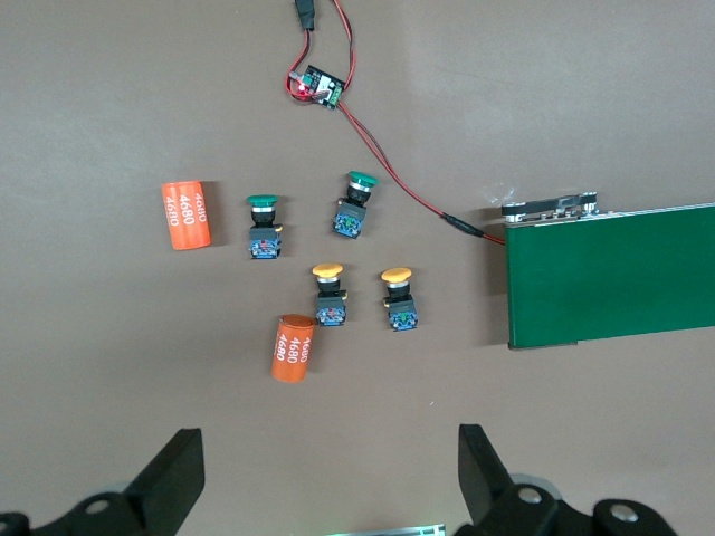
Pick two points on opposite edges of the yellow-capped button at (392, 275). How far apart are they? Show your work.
Physical size ≈ 3.7 cm
Endpoints: (382, 277), (411, 273)
Apparent size = √((411 − 382)² + (277 − 273)²) = 29 px
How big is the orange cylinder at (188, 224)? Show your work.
Physical size ≈ 8.0 cm
Endpoints: (181, 182), (192, 248)
Apparent size = √((192 − 181)² + (248 − 182)²) = 67 px
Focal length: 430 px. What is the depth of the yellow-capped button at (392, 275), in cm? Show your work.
Distance from the camera = focal length × physical size ÷ apparent size = 430 × 3.7 ÷ 29 = 54.9 cm
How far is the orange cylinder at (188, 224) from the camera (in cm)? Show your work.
Distance from the camera = focal length × physical size ÷ apparent size = 430 × 8.0 ÷ 67 = 51.3 cm
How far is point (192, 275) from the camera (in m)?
0.578
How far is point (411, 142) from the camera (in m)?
0.541
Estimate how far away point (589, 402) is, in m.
0.623
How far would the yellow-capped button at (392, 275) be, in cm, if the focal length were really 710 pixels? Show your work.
Distance from the camera = focal length × physical size ÷ apparent size = 710 × 3.7 ÷ 29 = 90.6 cm
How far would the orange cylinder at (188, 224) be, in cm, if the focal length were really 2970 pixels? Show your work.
Distance from the camera = focal length × physical size ÷ apparent size = 2970 × 8.0 ÷ 67 = 354.6 cm
